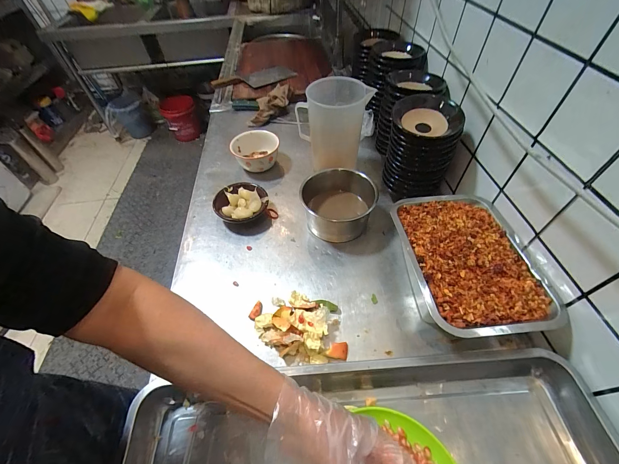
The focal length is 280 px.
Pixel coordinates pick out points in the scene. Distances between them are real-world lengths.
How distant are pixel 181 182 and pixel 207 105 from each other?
0.760 metres

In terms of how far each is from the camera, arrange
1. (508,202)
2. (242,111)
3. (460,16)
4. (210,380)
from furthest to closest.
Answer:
(242,111) > (460,16) > (508,202) > (210,380)

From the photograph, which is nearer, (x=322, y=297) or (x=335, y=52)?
(x=322, y=297)

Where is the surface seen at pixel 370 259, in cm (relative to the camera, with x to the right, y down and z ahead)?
(12.3, 5.6, 55.1)

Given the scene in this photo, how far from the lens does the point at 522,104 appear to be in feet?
1.381

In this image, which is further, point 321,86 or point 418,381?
point 321,86

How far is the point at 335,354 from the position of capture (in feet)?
1.417

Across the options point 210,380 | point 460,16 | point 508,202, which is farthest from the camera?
point 460,16

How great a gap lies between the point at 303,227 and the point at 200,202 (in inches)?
10.55

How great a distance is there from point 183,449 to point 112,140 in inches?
102.12

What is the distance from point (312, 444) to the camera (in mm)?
253

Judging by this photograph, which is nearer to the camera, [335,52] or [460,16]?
[460,16]

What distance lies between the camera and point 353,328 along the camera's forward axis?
1.529 ft

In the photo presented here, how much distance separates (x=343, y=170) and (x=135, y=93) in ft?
7.729

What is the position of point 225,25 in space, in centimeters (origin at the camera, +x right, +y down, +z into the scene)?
(-44.0, -109.1, 145.0)

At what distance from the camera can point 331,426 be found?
0.841ft

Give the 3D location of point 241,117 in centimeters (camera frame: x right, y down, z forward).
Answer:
(-22.6, -38.1, 91.3)

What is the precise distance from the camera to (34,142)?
183.6cm

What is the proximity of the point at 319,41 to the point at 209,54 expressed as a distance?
2.166 ft

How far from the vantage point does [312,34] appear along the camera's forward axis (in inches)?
56.90

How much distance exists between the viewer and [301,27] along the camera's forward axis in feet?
4.739

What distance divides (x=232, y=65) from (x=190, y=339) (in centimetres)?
133.9

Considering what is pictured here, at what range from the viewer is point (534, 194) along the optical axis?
53.8cm
